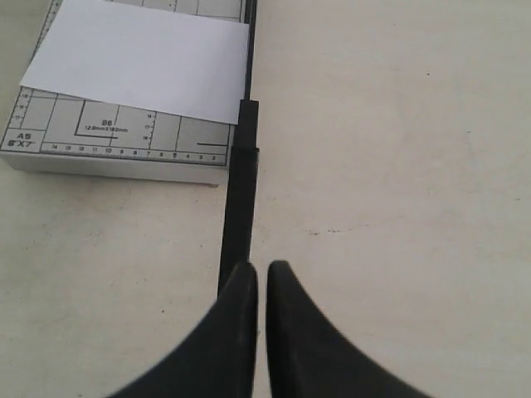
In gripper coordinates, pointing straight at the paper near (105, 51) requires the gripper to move up.
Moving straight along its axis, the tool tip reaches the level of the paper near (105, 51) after 277 millimetres.
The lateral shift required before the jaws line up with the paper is 134 millimetres to the left.
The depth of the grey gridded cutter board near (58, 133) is 324 millimetres.
